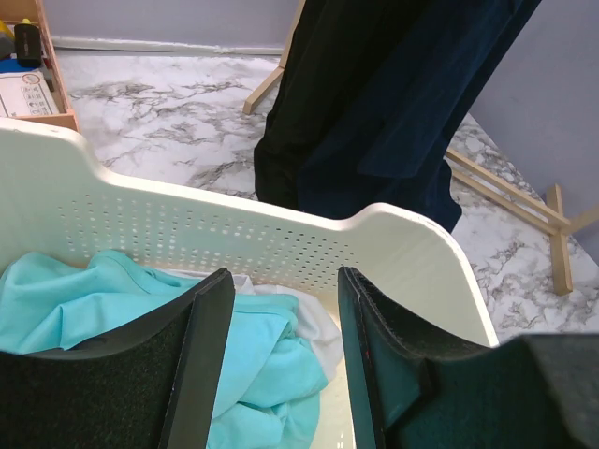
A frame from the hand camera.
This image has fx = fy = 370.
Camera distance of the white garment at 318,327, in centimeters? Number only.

37.2

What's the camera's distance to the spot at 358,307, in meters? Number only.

0.100

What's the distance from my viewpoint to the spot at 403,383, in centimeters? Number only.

5.8

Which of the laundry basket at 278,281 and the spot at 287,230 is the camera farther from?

laundry basket at 278,281

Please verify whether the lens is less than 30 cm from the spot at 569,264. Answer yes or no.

No.

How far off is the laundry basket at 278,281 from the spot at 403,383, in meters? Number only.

0.323

